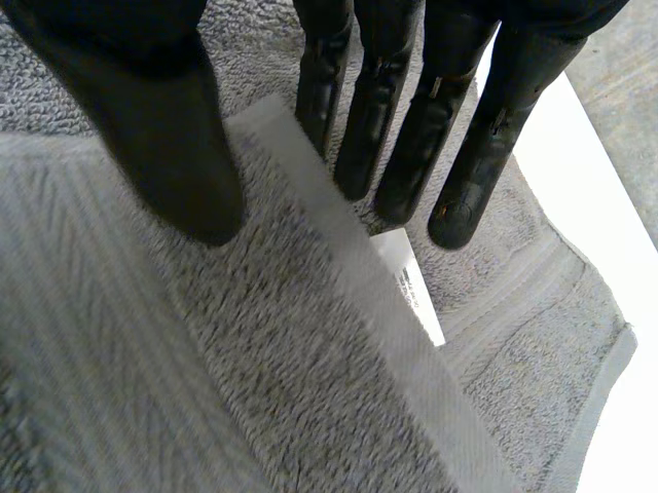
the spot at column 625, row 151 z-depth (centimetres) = 47.3
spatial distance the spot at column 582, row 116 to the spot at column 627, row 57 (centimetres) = 7.7
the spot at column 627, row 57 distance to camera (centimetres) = 46.9
